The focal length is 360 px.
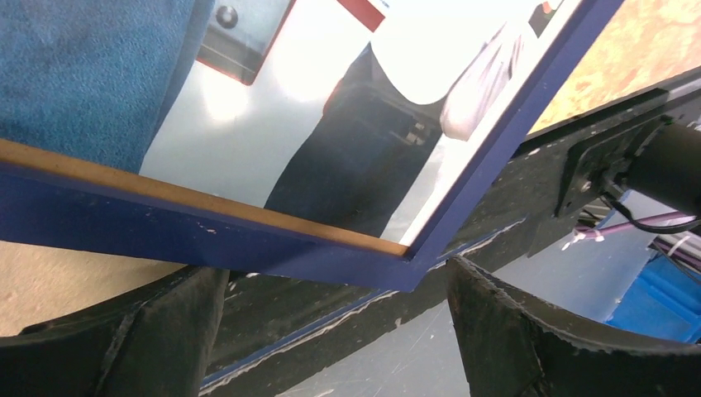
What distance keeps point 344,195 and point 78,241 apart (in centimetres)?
9.3

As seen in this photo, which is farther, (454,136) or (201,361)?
(454,136)

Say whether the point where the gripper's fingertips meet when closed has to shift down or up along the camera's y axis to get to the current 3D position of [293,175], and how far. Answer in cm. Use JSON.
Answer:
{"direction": "up", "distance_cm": 3.4}

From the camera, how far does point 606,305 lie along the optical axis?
0.638m

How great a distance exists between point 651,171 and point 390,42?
0.903ft

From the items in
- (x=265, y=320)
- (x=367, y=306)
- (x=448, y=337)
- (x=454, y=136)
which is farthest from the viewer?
(x=448, y=337)

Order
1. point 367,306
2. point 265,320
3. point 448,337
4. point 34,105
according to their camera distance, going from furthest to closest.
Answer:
point 448,337 > point 367,306 > point 265,320 > point 34,105

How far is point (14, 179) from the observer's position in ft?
0.289

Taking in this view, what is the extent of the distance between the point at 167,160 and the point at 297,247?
61 millimetres

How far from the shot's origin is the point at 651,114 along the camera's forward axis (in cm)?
29.4

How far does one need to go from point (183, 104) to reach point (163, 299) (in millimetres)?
57

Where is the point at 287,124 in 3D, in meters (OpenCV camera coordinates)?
(-0.024, -0.027, 0.126)

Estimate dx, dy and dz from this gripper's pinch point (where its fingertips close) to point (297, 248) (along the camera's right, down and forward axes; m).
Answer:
(-0.017, -0.005, 0.001)

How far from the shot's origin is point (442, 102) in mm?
152

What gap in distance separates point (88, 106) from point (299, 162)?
0.067 meters

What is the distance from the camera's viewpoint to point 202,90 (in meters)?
0.107

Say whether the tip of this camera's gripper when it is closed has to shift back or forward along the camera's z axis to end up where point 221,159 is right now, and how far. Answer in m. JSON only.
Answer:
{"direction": "back", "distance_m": 0.027}

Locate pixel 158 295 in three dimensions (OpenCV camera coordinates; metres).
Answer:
(-0.053, 0.025, 0.094)

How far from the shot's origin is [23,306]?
0.386 feet

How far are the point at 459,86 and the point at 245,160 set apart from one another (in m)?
0.093

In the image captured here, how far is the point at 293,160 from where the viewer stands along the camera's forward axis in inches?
5.33

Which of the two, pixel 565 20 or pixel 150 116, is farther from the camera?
pixel 565 20

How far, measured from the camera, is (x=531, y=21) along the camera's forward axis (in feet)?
0.490

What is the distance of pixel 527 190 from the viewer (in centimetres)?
26.2

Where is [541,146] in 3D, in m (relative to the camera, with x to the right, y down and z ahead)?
(0.127, -0.038, 0.242)

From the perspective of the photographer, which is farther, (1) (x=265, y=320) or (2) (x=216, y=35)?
(1) (x=265, y=320)

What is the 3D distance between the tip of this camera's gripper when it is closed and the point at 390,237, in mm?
38
